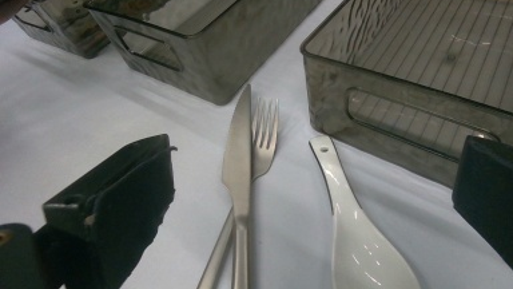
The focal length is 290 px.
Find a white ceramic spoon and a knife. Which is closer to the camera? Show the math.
White ceramic spoon: pixel (370, 266), depth ≈ 16.0 cm
Knife: pixel (237, 166), depth ≈ 21.3 cm
Comparison: 16.0 < 21.3
Closer: white ceramic spoon
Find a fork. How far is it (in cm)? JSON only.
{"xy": [266, 114], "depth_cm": 25.5}
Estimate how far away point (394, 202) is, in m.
0.19
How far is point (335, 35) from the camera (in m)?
0.22
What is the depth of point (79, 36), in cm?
33.5
